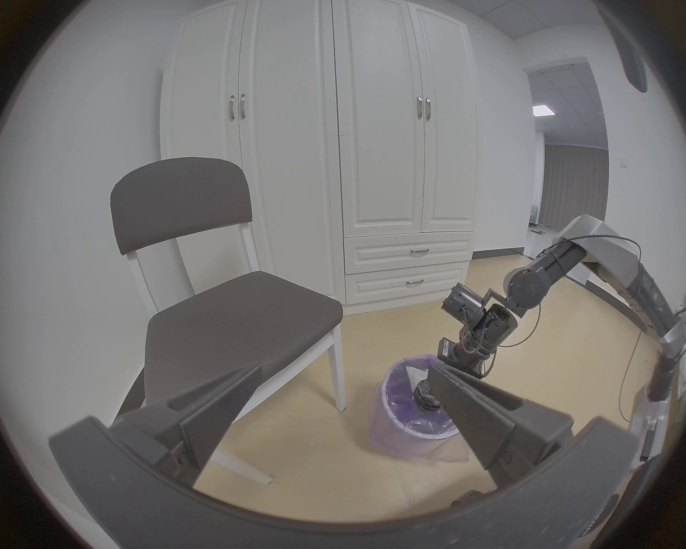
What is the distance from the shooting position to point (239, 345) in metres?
0.272

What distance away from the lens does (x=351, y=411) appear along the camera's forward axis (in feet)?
1.782

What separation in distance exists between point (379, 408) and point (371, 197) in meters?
0.773

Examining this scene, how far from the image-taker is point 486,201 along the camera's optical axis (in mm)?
1449

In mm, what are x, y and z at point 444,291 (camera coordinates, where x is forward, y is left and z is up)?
(1088, -650, -102)

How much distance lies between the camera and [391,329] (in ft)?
3.001

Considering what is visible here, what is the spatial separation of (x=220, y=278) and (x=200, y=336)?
0.622 metres

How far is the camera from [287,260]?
0.834 meters

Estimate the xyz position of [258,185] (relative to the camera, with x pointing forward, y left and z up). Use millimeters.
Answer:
(675, 342, 368)

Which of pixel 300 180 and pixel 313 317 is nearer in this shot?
pixel 313 317

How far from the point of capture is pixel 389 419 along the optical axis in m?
0.325

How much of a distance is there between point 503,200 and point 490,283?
3.316ft

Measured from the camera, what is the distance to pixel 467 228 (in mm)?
922

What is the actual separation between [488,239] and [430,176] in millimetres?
1428

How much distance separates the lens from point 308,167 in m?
0.681

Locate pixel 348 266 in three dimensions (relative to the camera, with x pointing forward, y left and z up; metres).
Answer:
(0.898, -0.031, 0.044)

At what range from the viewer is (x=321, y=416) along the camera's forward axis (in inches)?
20.92

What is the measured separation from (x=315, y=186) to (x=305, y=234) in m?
0.210

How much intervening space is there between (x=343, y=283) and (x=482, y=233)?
64.50 inches

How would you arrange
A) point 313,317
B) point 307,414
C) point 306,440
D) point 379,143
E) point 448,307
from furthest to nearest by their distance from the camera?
point 379,143, point 307,414, point 306,440, point 313,317, point 448,307

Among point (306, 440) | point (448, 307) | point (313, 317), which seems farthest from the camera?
point (306, 440)

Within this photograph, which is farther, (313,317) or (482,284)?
(482,284)

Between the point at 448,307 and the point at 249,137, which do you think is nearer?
the point at 448,307
